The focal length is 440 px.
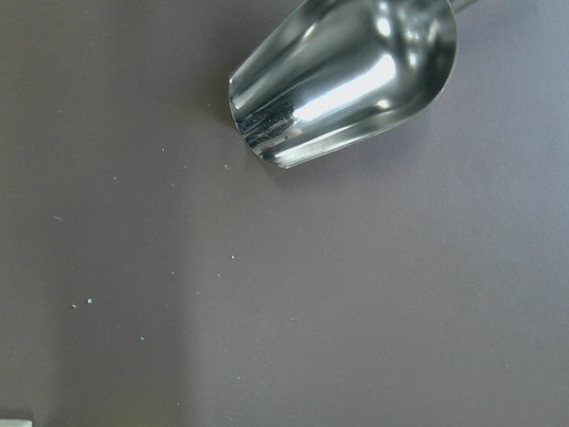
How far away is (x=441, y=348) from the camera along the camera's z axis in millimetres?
320

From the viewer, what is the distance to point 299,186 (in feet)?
1.006

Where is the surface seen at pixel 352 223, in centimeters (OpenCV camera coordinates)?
(4.8, 0.7, 31.0)

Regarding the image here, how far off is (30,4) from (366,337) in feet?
1.057

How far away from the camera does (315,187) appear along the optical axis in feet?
1.008

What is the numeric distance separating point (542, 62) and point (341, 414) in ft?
0.958

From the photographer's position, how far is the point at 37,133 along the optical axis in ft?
0.963

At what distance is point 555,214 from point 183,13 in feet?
0.985

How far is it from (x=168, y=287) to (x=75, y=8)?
19.7 centimetres

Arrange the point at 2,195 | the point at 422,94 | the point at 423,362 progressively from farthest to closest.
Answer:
the point at 423,362
the point at 2,195
the point at 422,94

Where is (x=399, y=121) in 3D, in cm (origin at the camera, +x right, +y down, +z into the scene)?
(7.2, -5.8, 27.5)

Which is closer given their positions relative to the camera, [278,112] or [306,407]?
[278,112]

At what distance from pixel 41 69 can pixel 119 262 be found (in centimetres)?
13.8

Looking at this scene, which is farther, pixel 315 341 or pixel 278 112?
pixel 315 341

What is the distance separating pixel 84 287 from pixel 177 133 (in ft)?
0.404

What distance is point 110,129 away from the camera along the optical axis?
0.296 m

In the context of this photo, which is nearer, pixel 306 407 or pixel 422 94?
pixel 422 94

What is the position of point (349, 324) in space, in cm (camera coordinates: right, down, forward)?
(4.7, 8.0, 31.5)

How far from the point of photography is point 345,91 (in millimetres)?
282

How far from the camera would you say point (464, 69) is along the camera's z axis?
0.307 m

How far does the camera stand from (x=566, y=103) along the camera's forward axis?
0.314 metres

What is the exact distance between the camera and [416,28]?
0.892 ft

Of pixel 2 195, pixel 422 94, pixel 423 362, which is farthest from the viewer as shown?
pixel 423 362
